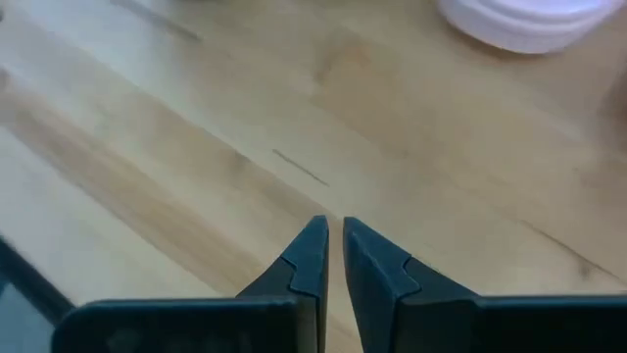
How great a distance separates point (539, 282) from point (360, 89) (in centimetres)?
12.8

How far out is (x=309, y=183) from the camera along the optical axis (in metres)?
0.176

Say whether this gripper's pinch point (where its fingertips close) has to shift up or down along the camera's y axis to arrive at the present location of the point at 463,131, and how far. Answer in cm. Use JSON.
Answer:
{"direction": "up", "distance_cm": 4.1}

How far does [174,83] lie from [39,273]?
16.0cm

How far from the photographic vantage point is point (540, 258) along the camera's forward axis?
0.488 ft

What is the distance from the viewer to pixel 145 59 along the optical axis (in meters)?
0.205

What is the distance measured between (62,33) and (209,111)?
0.428ft

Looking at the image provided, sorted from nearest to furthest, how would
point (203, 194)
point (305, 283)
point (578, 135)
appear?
point (305, 283) < point (578, 135) < point (203, 194)

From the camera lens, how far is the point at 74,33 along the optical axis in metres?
0.218

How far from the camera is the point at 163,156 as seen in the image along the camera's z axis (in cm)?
19.8

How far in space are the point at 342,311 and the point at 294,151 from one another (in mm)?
89

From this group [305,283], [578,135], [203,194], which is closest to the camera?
[305,283]

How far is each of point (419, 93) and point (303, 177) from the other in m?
0.076

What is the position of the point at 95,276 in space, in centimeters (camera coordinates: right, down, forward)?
(-14.0, 6.4, 20.5)

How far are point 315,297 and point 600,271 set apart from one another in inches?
6.09

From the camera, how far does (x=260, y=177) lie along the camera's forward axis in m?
0.183

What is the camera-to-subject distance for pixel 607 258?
5.61 inches

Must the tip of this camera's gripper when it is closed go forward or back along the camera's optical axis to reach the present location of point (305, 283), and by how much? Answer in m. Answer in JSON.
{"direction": "back", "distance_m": 0.046}

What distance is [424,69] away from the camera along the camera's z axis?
0.165 metres

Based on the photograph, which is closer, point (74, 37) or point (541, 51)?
point (541, 51)

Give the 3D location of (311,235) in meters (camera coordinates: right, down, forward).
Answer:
(0.000, 0.016, 0.089)

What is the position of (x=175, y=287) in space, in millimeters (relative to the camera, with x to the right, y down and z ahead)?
(-82, 67, 191)

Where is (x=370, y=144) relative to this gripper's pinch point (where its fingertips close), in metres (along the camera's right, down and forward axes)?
(0.020, -0.035, 0.061)

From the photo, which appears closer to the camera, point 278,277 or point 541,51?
point 278,277

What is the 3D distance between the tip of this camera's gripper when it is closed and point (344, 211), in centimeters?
6.2

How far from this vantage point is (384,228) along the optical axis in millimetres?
166

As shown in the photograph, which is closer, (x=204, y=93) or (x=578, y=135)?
(x=578, y=135)
